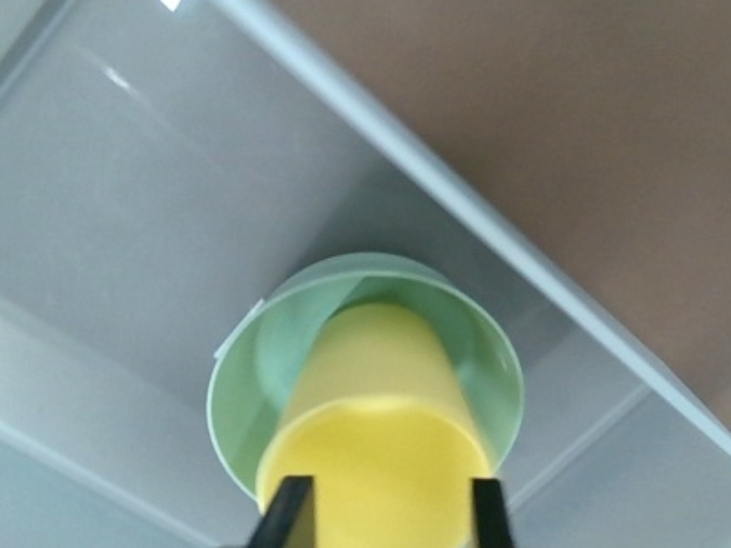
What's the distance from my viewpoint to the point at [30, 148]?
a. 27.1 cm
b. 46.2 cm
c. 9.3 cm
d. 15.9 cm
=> a. 27.1 cm
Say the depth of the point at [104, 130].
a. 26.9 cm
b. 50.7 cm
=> a. 26.9 cm
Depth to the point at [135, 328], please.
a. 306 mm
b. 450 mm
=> a. 306 mm
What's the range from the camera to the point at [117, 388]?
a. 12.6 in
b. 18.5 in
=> a. 12.6 in
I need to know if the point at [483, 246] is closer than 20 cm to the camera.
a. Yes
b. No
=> b. No
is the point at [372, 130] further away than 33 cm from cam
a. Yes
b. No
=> b. No
